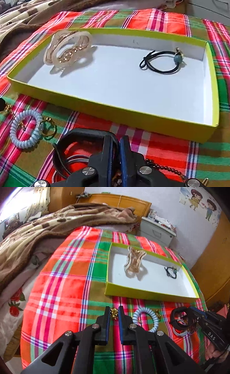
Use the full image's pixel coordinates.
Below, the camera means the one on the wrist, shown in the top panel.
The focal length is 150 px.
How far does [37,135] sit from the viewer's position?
0.160 m

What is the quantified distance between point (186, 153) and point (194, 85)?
9.4 cm

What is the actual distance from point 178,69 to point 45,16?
543mm

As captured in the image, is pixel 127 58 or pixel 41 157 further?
pixel 127 58

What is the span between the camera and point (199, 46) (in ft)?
0.674

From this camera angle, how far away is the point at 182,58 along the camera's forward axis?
207 millimetres

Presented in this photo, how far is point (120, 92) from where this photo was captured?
18.9 centimetres

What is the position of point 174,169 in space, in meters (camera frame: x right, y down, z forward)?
(0.055, 0.069, 0.123)

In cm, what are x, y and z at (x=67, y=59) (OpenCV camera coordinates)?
(-7.6, -5.5, 23.3)

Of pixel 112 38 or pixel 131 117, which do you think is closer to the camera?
pixel 131 117

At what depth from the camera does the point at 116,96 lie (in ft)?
0.611

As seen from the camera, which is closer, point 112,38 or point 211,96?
point 211,96

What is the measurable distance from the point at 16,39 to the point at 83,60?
1.315ft

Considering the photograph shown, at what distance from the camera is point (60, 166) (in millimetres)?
132

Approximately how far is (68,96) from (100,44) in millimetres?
152

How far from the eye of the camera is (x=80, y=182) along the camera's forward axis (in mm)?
66

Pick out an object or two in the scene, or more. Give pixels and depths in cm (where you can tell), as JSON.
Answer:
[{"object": "shallow yellow-green box", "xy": [116, 108], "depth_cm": 13.9}, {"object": "grey nightstand", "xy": [221, 0], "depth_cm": 55.8}, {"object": "pale blue coil tie", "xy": [25, 131]}, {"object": "bead", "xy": [177, 58], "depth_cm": 20.7}, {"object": "black band", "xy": [76, 141]}]

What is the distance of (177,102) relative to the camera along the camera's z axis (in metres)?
0.170
